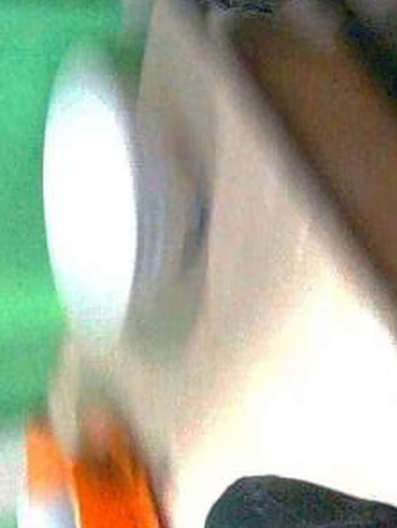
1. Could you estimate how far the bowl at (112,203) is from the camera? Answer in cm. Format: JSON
{"answer_cm": 49.6}
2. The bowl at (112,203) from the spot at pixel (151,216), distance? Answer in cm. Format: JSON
{"answer_cm": 10.1}
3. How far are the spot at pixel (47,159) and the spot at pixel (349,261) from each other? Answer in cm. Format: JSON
{"answer_cm": 24.7}
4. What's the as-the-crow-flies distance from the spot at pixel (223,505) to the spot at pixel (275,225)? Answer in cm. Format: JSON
{"answer_cm": 26.3}
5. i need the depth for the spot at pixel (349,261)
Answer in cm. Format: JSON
{"answer_cm": 33.5}
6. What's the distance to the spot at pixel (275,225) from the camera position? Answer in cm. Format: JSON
{"answer_cm": 34.9}
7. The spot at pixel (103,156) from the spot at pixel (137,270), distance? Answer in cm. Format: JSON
{"answer_cm": 11.3}
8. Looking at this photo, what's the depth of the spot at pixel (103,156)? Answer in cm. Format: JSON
{"answer_cm": 48.6}
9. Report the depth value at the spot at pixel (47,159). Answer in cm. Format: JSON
{"answer_cm": 49.8}
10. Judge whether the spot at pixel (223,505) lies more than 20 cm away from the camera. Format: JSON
{"answer": false}
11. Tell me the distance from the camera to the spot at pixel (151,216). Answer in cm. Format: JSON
{"answer_cm": 40.2}
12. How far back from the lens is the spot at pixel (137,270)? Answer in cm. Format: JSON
{"answer_cm": 40.6}
